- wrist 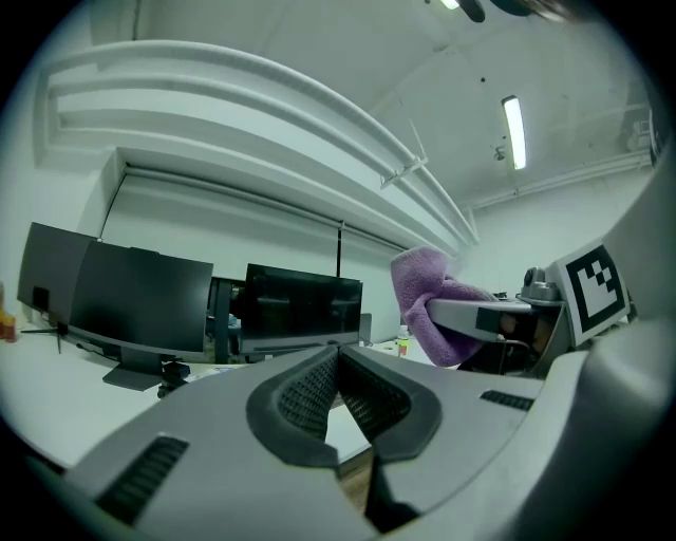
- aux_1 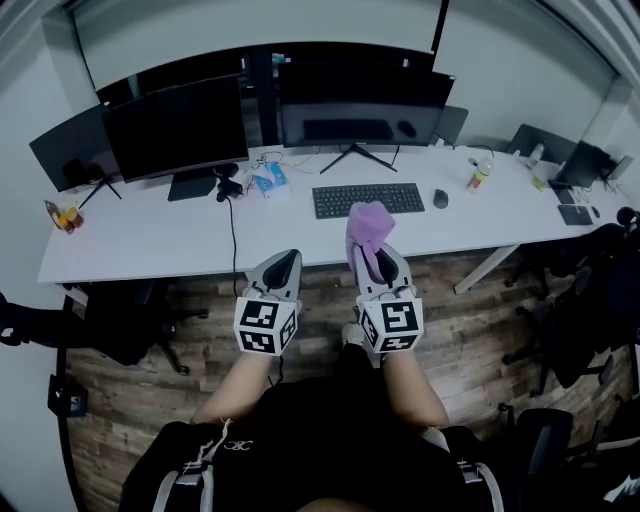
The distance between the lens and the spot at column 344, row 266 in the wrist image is 147 cm.
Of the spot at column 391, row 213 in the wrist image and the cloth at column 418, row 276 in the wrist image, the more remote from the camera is the spot at column 391, row 213 in the wrist image.
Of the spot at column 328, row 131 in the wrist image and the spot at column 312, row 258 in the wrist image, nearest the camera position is the spot at column 328, row 131 in the wrist image.
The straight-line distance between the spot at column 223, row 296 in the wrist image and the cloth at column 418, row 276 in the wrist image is 113 cm.
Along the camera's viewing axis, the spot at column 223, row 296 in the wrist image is 90 cm out.
